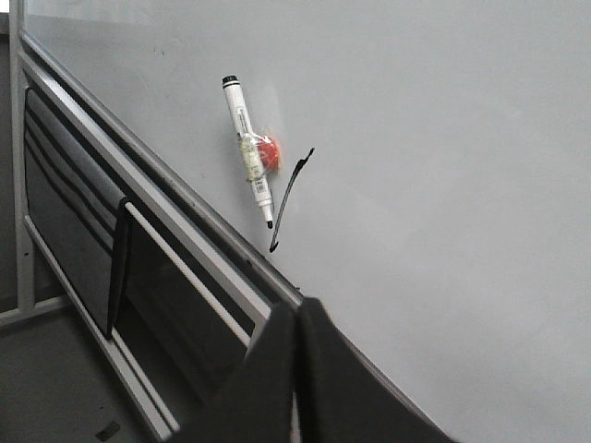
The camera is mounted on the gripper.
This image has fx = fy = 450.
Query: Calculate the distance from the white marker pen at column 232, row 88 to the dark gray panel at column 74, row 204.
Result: 19.5 inches.
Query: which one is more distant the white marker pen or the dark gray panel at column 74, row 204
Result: The dark gray panel.
